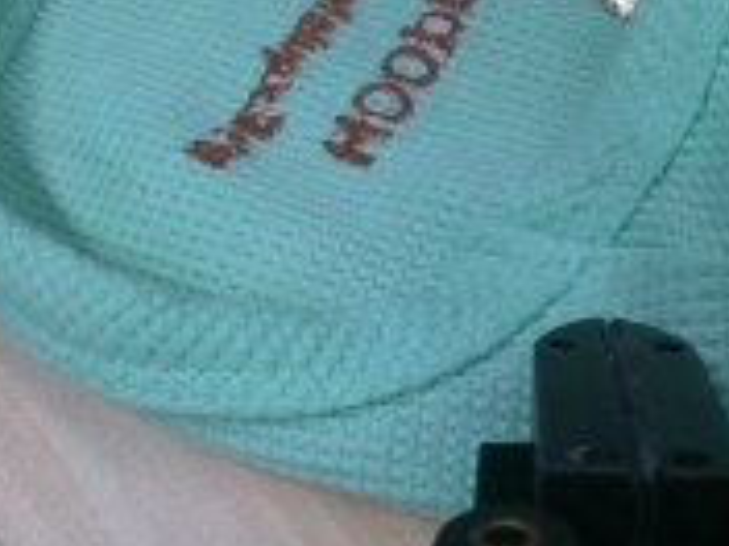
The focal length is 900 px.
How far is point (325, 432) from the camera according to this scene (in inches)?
4.62

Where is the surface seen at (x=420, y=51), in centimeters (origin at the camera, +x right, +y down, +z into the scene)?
(0.9, -3.5, 14.7)

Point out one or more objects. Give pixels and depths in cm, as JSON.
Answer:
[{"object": "hem", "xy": [321, 378], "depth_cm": 12.1}]

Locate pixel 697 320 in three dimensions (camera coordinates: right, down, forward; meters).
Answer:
(0.036, 0.005, 0.093)

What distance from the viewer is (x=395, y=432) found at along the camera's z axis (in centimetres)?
9.6

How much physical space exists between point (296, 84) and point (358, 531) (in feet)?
0.24

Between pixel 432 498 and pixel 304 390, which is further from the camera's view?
pixel 304 390

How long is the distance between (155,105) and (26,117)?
0.070 feet

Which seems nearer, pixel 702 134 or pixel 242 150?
pixel 702 134

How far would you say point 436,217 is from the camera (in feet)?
0.43

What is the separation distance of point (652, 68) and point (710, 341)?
52mm

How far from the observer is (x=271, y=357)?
12.4 centimetres

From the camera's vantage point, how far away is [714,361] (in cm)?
9.2

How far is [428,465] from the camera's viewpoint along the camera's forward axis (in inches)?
3.67

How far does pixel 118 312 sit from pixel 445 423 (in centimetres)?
5.5

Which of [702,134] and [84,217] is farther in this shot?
[84,217]

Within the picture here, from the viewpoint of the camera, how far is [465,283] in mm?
122

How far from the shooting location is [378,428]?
99 millimetres
